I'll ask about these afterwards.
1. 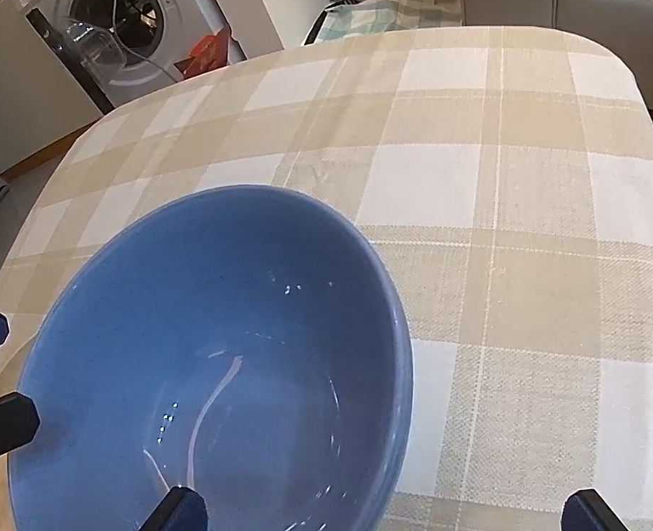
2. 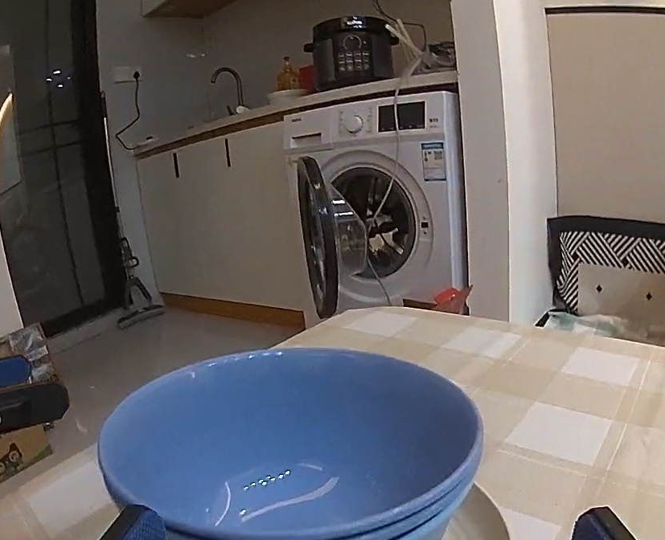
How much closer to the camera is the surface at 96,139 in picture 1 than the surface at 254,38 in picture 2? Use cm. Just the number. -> 190.1
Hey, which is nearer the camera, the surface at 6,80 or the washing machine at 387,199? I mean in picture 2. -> washing machine at 387,199
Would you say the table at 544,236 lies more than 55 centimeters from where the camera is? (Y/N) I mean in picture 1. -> N
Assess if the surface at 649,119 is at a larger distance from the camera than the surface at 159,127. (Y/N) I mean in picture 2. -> N
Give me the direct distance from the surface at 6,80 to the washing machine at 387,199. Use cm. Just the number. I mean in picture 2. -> 196.5
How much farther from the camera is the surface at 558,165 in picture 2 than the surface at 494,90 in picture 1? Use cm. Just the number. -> 133.1
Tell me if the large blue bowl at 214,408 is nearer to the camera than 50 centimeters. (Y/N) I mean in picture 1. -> Y
